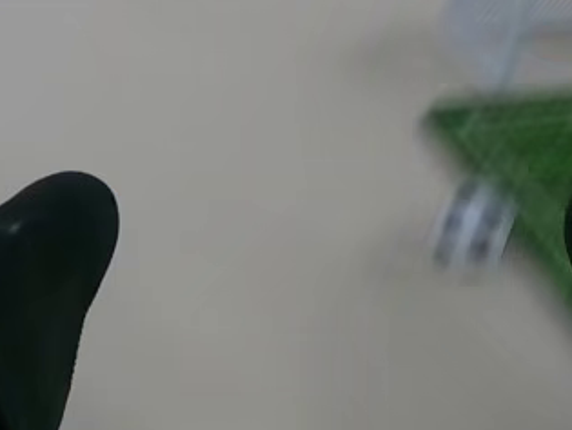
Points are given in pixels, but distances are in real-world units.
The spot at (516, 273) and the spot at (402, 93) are 0.114 metres apart.
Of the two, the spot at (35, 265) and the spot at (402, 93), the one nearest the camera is the spot at (35, 265).
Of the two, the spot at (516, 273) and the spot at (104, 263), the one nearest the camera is the spot at (104, 263).
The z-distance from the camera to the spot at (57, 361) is 0.082 metres.
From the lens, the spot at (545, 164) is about 0.257 metres away.
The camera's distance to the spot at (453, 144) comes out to 0.267 metres.
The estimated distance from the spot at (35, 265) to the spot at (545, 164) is 0.218 metres.
